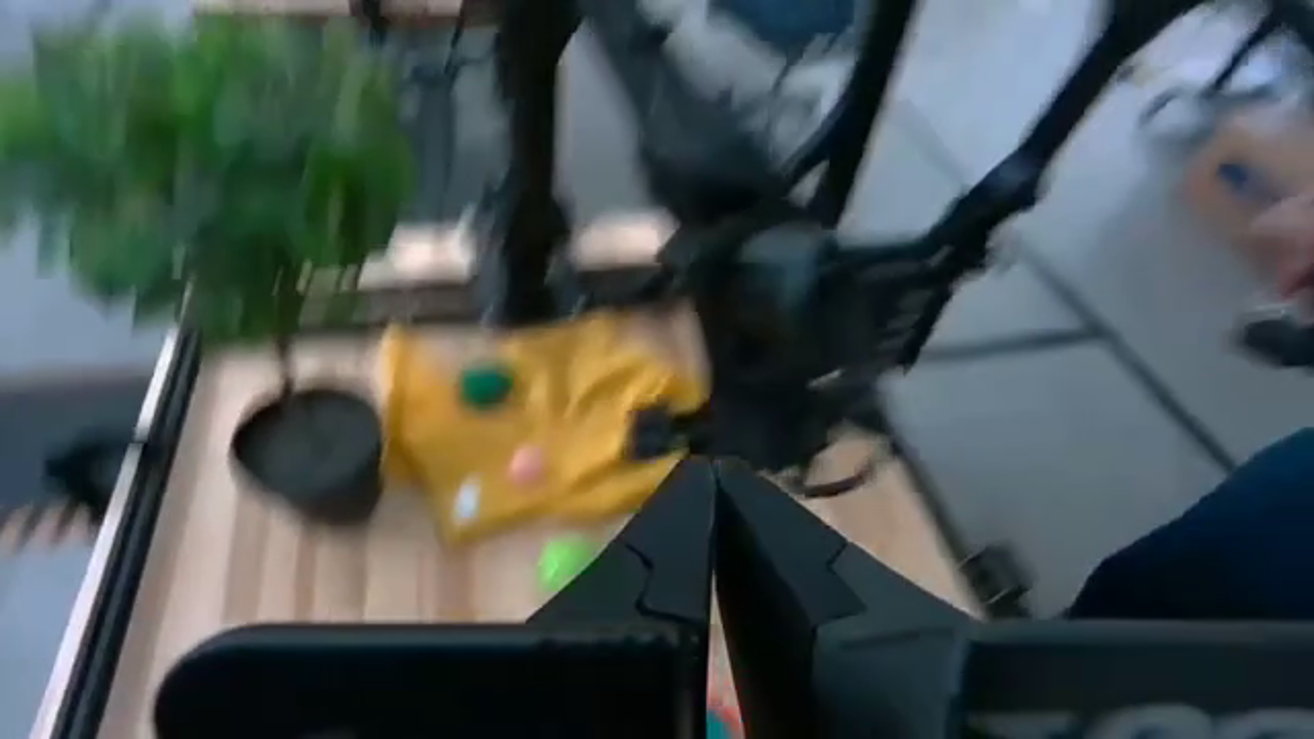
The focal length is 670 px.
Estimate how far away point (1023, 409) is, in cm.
199.1
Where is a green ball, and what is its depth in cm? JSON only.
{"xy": [485, 380], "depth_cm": 70.0}
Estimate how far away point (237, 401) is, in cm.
68.8
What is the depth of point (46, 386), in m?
1.687
